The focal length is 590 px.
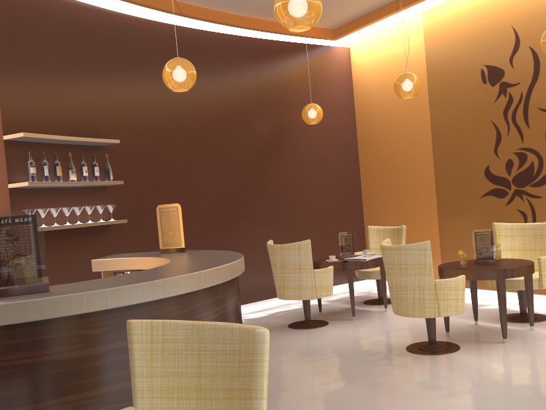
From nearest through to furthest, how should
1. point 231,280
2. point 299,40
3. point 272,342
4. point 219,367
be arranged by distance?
1. point 219,367
2. point 231,280
3. point 272,342
4. point 299,40

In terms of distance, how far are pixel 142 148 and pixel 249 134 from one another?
5.80ft

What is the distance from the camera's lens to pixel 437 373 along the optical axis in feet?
15.1

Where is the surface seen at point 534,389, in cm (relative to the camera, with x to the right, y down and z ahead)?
(182, 128, 406)

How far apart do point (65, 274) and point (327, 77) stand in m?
5.11

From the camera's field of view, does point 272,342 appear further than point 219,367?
Yes

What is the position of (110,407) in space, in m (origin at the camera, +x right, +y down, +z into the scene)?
(-0.80, 0.99, 2.85)

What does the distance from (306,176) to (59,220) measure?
13.1ft

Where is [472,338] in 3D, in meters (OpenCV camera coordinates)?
(1.90, 1.27, 5.56)

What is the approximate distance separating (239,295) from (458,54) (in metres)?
5.20

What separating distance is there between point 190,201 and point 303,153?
213cm

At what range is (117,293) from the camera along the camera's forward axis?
2.85 metres

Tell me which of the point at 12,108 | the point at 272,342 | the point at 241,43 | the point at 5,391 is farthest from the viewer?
the point at 241,43

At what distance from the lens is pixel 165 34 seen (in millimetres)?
7368

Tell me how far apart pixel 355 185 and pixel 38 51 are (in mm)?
5181

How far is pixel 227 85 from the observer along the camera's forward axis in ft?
26.3

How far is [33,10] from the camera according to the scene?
5.86 m

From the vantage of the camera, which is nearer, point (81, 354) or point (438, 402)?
point (81, 354)

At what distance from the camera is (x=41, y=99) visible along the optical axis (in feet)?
19.2

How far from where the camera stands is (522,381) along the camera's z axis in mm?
4229

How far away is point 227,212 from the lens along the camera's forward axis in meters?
7.89

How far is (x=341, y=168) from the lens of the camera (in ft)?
30.2

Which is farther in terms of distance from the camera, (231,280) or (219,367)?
(231,280)
